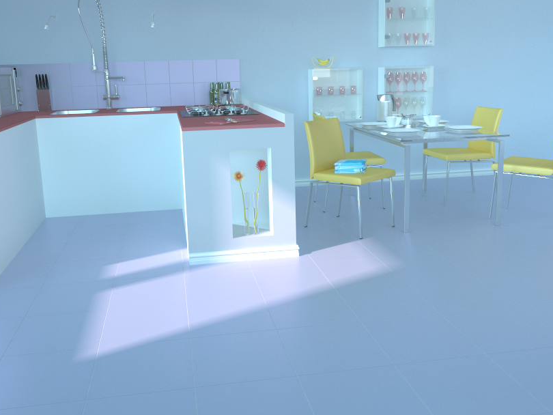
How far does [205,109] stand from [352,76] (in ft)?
4.93

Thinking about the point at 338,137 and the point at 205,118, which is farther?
the point at 338,137

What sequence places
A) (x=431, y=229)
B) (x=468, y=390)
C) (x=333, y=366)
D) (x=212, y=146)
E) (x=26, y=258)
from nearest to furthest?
1. (x=468, y=390)
2. (x=333, y=366)
3. (x=212, y=146)
4. (x=26, y=258)
5. (x=431, y=229)

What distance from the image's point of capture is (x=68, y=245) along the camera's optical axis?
3753mm

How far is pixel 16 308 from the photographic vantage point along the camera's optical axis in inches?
109

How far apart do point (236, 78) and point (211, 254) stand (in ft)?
7.24

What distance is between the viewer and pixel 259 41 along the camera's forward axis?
5056 millimetres

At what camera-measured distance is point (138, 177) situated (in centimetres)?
453

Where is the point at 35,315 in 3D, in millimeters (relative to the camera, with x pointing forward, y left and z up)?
(2695, 1070, -476)

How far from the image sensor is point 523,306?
2.66m

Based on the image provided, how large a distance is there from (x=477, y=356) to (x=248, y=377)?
2.75ft

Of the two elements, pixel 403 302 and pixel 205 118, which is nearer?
pixel 403 302

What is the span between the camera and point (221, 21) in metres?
4.97

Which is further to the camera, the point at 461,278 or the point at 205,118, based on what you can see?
the point at 205,118

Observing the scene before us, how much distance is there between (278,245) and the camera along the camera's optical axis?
11.2 feet

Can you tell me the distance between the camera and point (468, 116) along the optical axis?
18.2 ft

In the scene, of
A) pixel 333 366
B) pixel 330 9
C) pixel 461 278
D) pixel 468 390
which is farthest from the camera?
pixel 330 9

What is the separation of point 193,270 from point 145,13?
101 inches

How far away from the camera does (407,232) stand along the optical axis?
385 cm

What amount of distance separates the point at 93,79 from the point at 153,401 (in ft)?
11.5

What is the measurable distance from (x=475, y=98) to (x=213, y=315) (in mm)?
3845

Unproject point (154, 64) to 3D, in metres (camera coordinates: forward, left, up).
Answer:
(4.93, 1.00, 1.17)

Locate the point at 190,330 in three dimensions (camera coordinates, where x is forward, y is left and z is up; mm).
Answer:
(2495, 351, -504)
